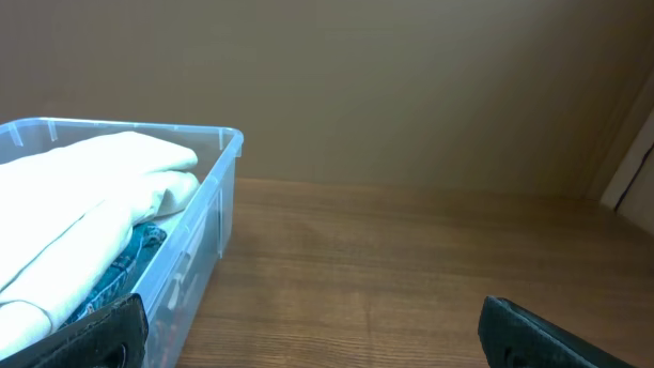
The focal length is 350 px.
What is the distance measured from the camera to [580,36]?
1.758 feet

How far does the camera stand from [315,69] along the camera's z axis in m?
0.545

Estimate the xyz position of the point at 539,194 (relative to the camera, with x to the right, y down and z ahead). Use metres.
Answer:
(0.403, 0.019, 0.660)

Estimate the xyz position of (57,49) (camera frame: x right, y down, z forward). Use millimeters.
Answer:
(-415, -207, 523)

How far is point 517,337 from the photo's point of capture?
0.261ft

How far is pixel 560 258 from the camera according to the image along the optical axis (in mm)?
472

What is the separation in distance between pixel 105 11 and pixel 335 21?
0.337 m

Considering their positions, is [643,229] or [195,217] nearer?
[195,217]

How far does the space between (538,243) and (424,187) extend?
0.207 meters

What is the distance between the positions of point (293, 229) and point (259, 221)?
5.2 cm

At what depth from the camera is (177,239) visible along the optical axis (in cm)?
21.9

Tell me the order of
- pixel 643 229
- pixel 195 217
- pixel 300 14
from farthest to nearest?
pixel 643 229, pixel 300 14, pixel 195 217

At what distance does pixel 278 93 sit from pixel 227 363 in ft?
1.327

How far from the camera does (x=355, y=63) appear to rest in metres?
0.543

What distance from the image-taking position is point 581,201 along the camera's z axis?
2.126 ft

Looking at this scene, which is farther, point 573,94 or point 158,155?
point 573,94

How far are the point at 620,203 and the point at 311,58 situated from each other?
1.968 ft

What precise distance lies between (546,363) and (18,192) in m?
0.344

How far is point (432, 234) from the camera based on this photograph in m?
0.502

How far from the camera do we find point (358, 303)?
36.4cm

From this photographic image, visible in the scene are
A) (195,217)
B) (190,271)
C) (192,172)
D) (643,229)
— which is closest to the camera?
(195,217)

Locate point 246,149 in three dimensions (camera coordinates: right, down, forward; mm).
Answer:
(-141, -61, 605)

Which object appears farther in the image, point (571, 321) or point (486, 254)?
point (486, 254)
